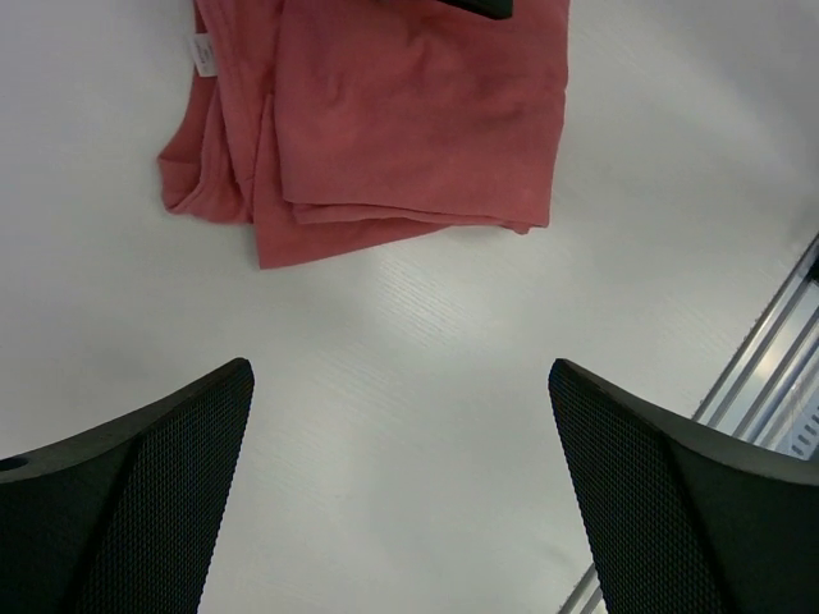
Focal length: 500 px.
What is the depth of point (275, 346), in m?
0.346
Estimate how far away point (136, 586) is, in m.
0.085
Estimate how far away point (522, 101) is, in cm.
30.3
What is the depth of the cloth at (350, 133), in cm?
31.2
